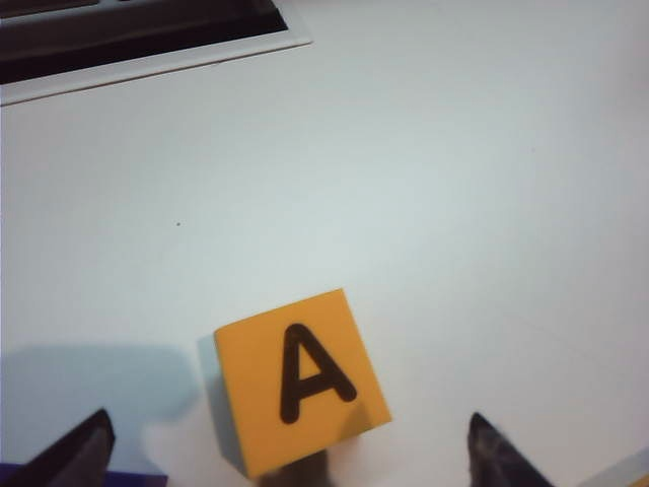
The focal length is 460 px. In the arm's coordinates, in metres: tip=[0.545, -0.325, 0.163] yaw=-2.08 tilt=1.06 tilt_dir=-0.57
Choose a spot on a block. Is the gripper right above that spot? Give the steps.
Block: at (301, 380)
Where the gripper would land: (278, 462)
Error right in the image: about 0.006 m
Error up in the image: about 0.025 m
Image right, in the arm's axes = (cos(yaw), sin(yaw)) = (cos(-2.08), sin(-2.08)) = (-0.487, -0.873)
Image up, in the arm's axes = (-sin(yaw), cos(yaw)) = (0.873, -0.487)
Move = error right * image right + error up * image up = 0.006 * (-0.487, -0.873) + 0.025 * (0.873, -0.487) = (0.019, -0.017) m
Target = tip + move = (0.545, -0.325) + (0.019, -0.017) = (0.564, -0.342) m
Length of the move = sqrt(0.019^2 + (-0.017)^2) = 0.025 m
Lined up (within 0.02 m)? 0.025 >= 0.02, so no
